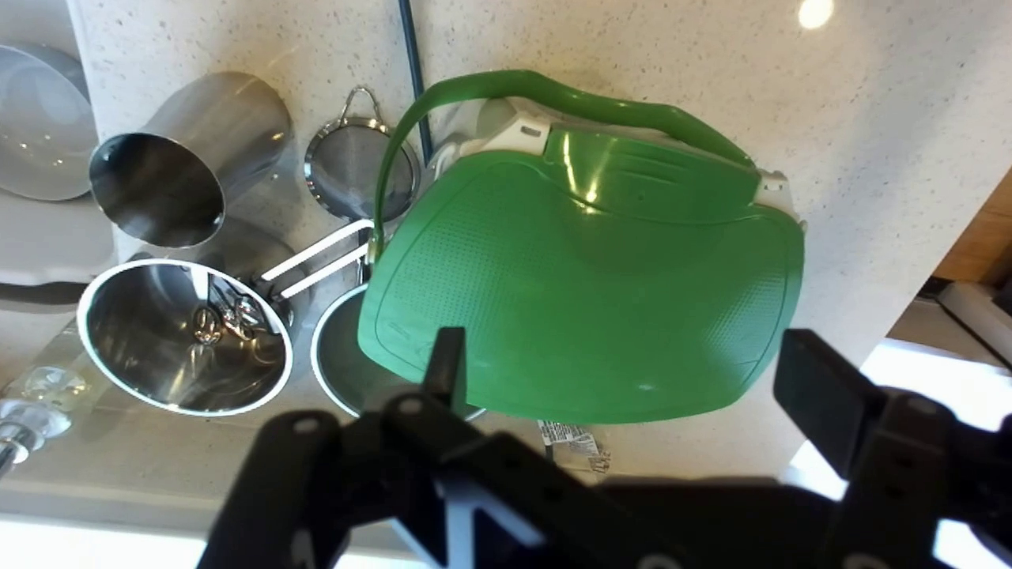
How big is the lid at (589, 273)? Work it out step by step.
Real size ≈ 24.5 cm
Edges: (372, 279), (801, 268)
Apparent size = √((801 - 372)² + (279 - 268)²) = 429 px
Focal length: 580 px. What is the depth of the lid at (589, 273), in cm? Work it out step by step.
Distance from the camera = focal length · real size / apparent size = 580 · 24.5 / 429 = 33.1 cm
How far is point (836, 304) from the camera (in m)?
0.648
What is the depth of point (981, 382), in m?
1.506
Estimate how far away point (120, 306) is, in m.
0.504
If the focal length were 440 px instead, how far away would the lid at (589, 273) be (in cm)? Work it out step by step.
Distance from the camera = focal length · real size / apparent size = 440 · 24.5 / 429 = 25.1 cm
